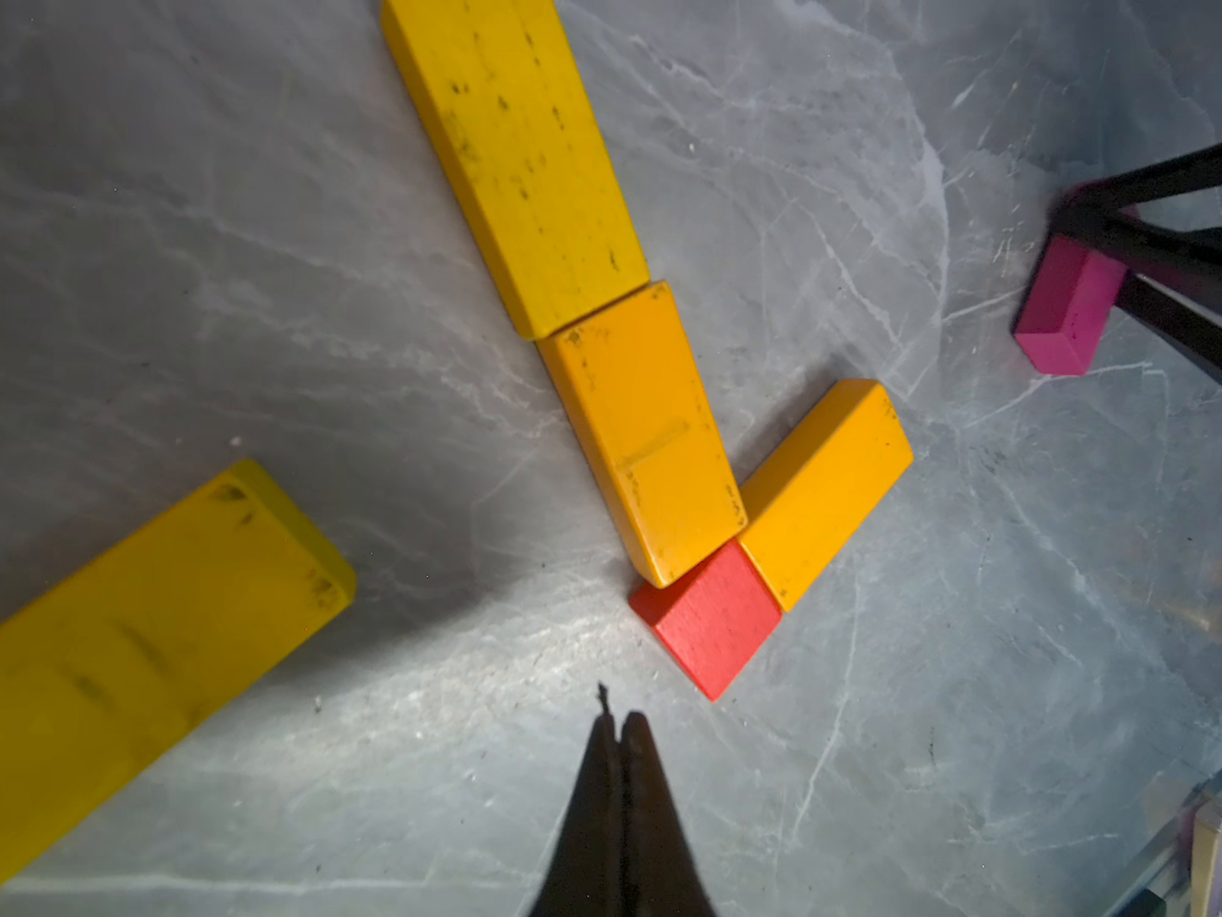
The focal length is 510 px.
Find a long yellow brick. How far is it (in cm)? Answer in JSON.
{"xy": [622, 364], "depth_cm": 11.0}
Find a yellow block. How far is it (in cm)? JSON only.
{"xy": [41, 717], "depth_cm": 7.7}
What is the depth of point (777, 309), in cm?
14.4
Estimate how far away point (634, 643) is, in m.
0.140
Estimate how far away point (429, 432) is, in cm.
10.9
